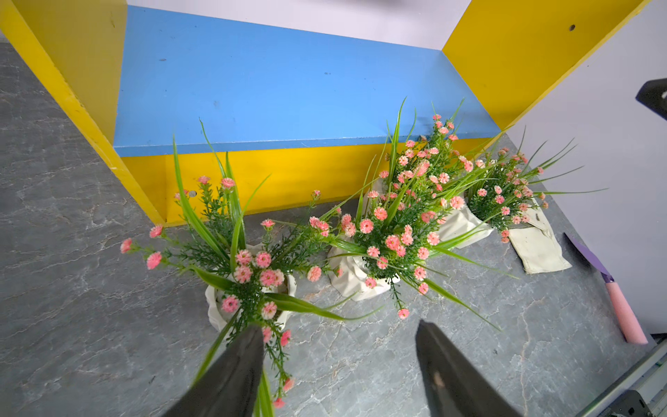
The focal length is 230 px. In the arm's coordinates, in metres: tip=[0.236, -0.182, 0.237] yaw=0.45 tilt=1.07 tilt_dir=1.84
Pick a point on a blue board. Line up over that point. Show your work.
Blue board: at (276, 87)
Where the gripper would land: (279, 357)
Offset right in the picture ≈ -0.049 m
Offset up in the picture ≈ 0.249 m
Picture right, in the arm's axes = (cos(yaw), sin(yaw)) = (cos(0.45), sin(0.45)) = (0.900, 0.435)
Picture up, in the arm's axes = (-sin(yaw), cos(yaw)) = (-0.435, 0.900)
Move = offset right × picture right + offset up × picture up = -0.049 × (0.900, 0.435) + 0.249 × (-0.435, 0.900) = (-0.152, 0.203) m
New position = tip + move = (0.236, -0.182) + (-0.152, 0.203) = (0.084, 0.021) m
Length of the move = √((-0.152)² + 0.203²) = 0.254 m
Lined up before moving (within 0.02 m)? 0.254 ≥ 0.02, so no
